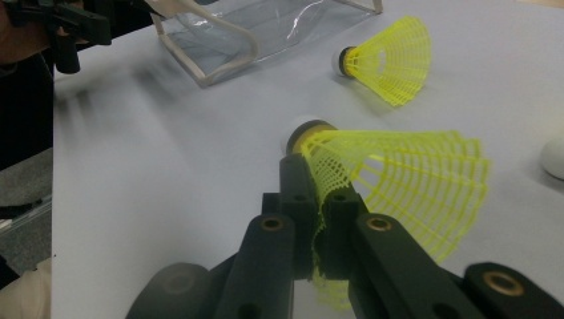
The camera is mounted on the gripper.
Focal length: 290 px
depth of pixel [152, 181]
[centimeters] 22.5 cm
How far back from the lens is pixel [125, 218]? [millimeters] 204 mm
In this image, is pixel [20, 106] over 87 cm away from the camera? yes
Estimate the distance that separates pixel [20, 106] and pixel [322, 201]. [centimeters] 149.3 cm
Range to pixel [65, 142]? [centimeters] 28.6 cm
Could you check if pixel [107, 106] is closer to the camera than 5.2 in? no
